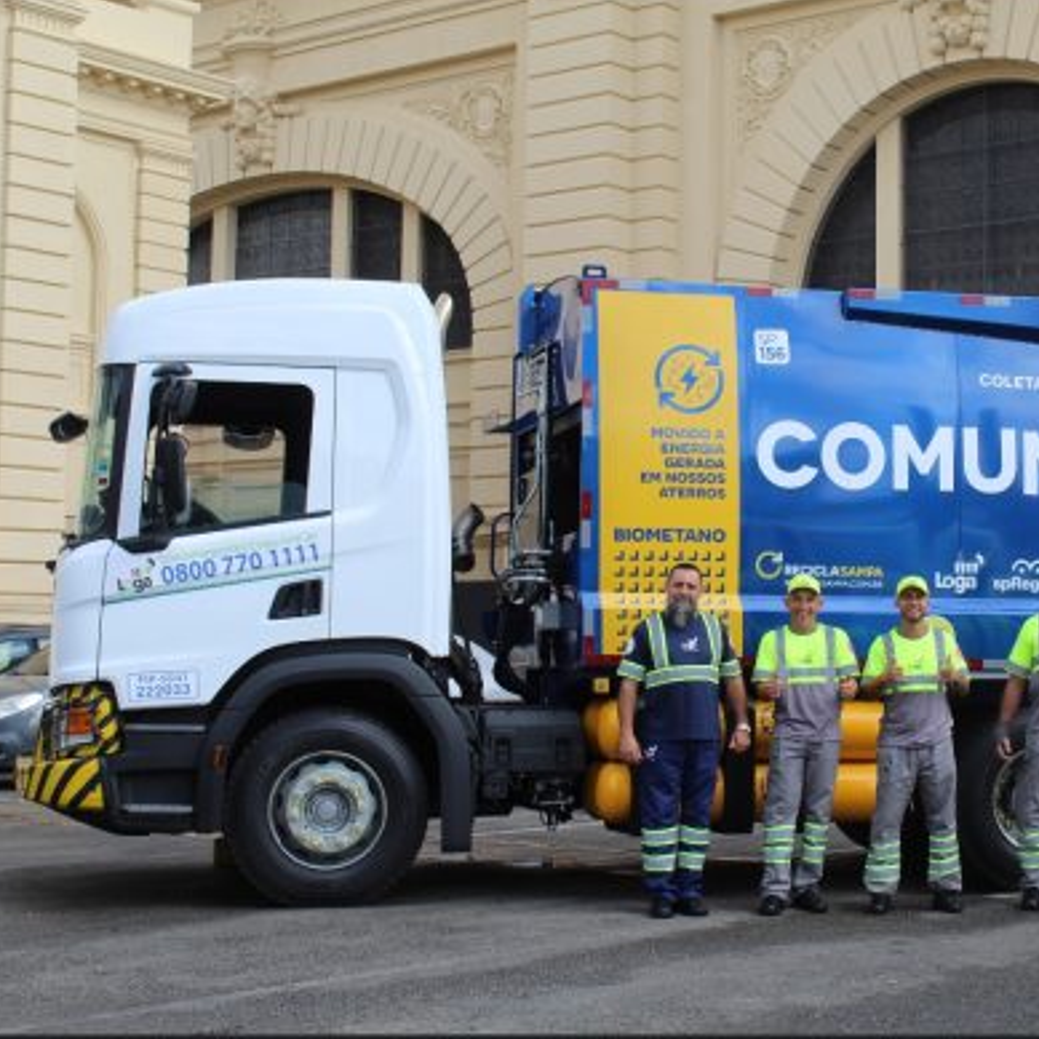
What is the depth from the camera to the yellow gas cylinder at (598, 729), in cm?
1078.1
